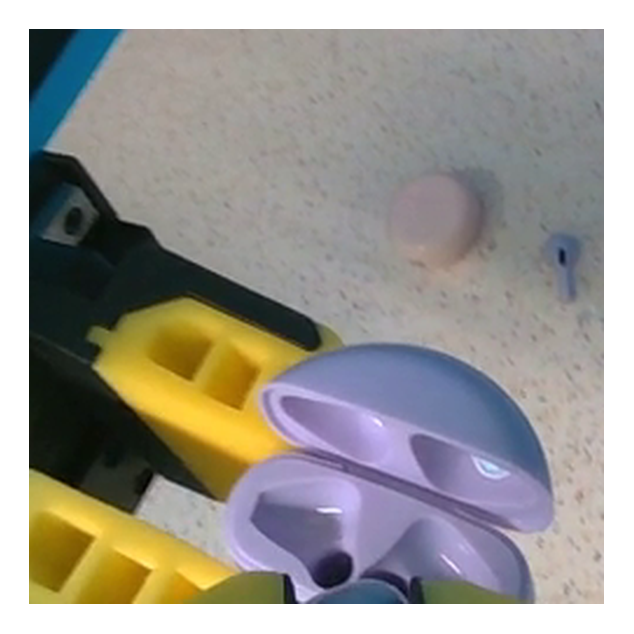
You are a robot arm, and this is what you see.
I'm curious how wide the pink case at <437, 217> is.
47 mm
